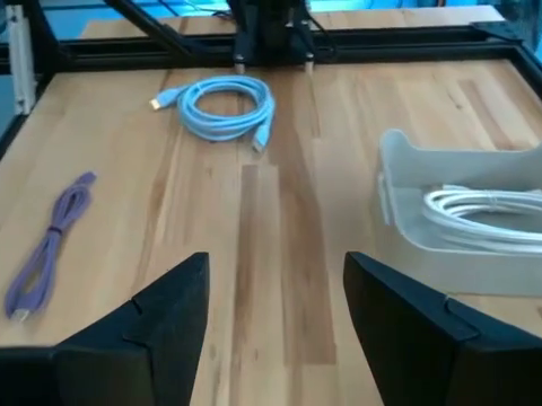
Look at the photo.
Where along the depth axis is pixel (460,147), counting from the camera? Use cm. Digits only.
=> 46.4
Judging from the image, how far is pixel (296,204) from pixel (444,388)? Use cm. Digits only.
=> 34.3
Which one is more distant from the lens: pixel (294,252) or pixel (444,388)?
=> pixel (294,252)
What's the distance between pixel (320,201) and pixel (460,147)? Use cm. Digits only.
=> 19.8
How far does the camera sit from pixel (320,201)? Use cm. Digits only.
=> 40.8
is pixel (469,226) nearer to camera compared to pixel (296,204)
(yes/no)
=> Yes
